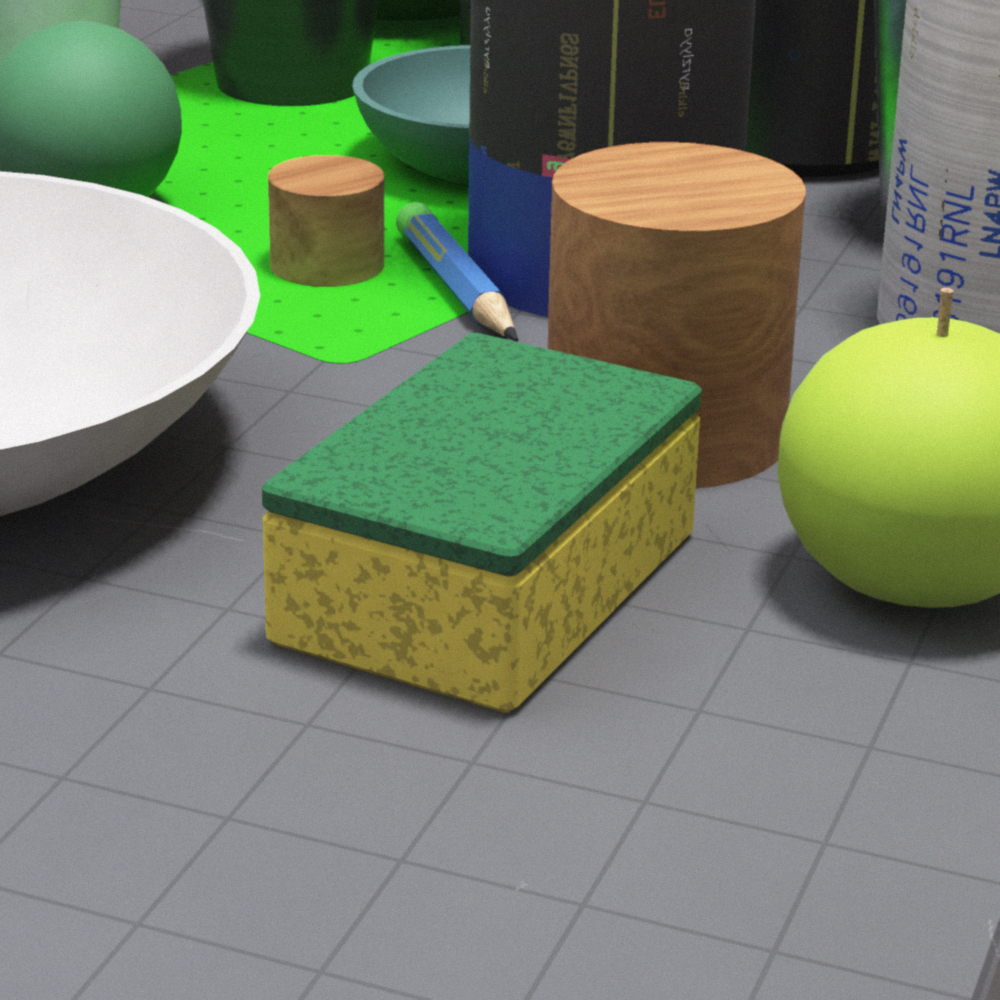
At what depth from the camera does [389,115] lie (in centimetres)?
75.2

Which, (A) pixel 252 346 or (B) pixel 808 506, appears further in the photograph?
(A) pixel 252 346

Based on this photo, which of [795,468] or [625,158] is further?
[625,158]

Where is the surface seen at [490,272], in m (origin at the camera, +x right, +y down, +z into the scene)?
(-0.003, -0.062, 0.693)

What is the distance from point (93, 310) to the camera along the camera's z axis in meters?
0.64

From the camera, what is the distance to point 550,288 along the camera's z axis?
601mm

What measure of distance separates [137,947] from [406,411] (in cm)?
14.9

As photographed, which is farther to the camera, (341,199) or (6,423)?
(341,199)

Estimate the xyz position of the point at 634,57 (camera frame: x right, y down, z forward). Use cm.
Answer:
(3.4, -11.3, 64.7)

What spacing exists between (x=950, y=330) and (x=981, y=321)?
11.4 cm

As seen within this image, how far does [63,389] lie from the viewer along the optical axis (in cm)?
62.8

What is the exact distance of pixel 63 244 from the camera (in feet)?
2.15

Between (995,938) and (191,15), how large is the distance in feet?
1.91

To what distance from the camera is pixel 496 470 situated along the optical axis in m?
0.52

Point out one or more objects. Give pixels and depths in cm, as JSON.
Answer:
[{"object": "cylinder", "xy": [326, 220], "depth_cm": 69.1}, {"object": "sponge", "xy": [480, 518], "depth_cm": 50.0}]

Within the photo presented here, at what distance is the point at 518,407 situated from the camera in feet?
1.79

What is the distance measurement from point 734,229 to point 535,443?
0.08 metres

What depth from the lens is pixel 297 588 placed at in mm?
517
